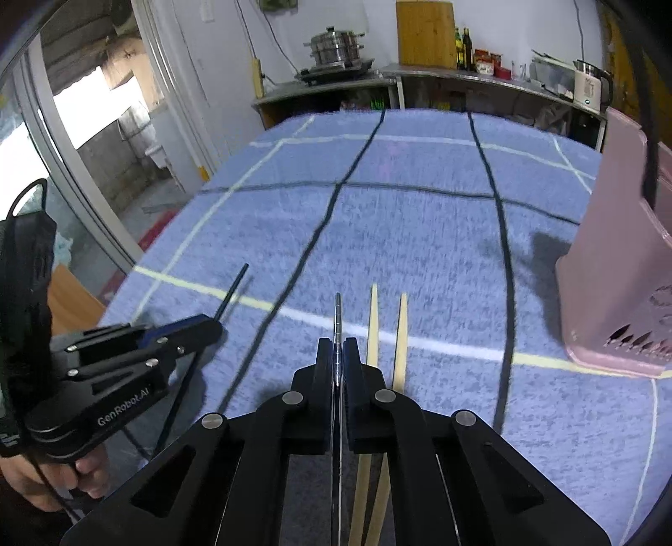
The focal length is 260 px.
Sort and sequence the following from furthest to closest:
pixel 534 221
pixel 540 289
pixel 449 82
pixel 449 82
pixel 534 221
pixel 540 289

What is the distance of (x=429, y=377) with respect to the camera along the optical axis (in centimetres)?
13.3

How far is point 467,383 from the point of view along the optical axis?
125 millimetres

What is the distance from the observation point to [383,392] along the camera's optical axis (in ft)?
0.262

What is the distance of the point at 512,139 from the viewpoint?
290 mm

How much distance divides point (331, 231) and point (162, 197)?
2.731m

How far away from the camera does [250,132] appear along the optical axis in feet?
3.730

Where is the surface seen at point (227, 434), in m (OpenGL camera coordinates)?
(-0.032, -0.045, -0.063)

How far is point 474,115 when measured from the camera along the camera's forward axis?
0.343m

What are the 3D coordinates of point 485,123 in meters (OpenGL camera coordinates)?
(0.258, 0.273, -0.324)

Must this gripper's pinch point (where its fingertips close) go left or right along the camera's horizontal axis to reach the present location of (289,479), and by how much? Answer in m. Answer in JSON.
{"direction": "left", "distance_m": 0.026}

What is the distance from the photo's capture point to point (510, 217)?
0.619 feet

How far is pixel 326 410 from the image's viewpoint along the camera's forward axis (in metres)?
0.075

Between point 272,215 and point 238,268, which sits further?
point 272,215

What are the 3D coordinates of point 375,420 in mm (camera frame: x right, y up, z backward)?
(13, -42, -71)

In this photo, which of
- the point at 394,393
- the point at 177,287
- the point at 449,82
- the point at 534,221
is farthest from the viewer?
the point at 449,82

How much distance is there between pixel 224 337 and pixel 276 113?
141.6 centimetres

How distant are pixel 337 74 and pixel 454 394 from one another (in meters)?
1.251

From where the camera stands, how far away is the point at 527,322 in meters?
0.135

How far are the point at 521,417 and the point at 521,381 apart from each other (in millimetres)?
23

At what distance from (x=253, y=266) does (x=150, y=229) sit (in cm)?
223.3

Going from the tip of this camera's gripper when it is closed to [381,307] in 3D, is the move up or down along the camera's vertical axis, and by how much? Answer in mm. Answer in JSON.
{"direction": "up", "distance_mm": 20}

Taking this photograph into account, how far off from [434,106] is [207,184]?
1.302 meters

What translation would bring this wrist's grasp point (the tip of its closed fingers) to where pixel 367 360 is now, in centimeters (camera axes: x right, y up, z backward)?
(1.9, -1.0, -2.0)

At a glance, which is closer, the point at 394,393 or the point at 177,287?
the point at 394,393

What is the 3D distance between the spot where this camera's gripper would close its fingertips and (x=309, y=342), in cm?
4.0

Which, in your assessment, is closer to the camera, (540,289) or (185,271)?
(540,289)
